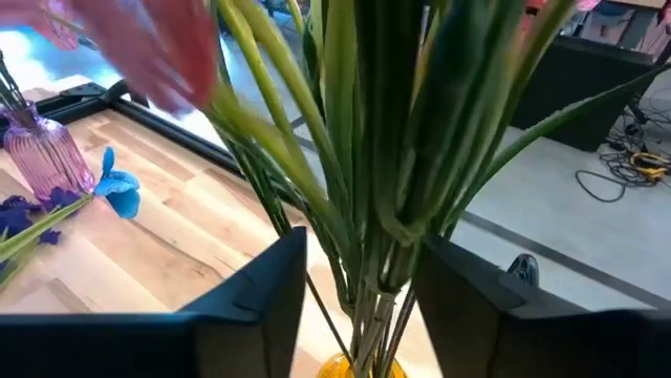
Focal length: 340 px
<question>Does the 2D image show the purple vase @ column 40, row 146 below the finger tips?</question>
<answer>no</answer>
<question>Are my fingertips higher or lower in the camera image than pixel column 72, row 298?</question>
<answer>higher</answer>
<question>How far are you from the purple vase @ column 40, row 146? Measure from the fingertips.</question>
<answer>17 in</answer>
